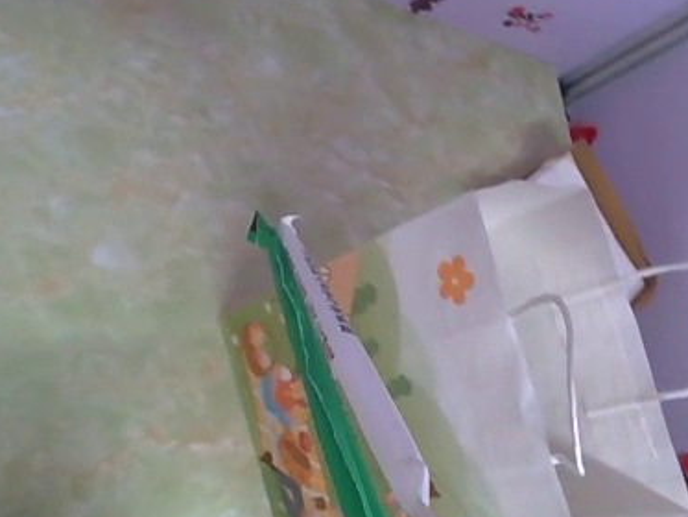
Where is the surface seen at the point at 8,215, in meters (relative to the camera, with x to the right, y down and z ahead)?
(-0.219, -0.028, 0.495)

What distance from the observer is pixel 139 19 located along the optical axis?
60.4 cm

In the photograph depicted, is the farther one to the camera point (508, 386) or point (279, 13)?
point (279, 13)

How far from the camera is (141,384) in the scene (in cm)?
51.2

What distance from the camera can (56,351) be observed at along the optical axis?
0.485 meters

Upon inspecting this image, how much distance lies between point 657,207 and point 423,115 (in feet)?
1.191

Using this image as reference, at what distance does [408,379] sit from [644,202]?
0.655 meters

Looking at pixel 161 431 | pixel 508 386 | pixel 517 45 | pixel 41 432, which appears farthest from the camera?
pixel 517 45

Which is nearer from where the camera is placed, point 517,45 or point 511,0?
point 511,0

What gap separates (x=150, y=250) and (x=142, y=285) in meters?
0.028

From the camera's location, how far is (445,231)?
0.383 meters

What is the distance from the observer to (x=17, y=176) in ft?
1.665

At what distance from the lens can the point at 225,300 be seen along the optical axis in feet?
1.877

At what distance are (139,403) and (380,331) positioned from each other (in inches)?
7.51

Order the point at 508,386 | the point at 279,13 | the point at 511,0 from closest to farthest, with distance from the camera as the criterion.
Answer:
1. the point at 508,386
2. the point at 279,13
3. the point at 511,0

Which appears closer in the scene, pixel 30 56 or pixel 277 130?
pixel 30 56

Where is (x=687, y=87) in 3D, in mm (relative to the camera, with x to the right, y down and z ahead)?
(438, -218, 900)

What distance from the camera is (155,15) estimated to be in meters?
0.614

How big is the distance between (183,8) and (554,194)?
370mm

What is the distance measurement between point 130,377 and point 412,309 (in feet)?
0.723

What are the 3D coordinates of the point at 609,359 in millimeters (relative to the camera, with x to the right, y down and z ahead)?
(165, 62, 434)

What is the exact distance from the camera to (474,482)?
379 millimetres

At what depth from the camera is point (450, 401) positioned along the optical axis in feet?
1.262
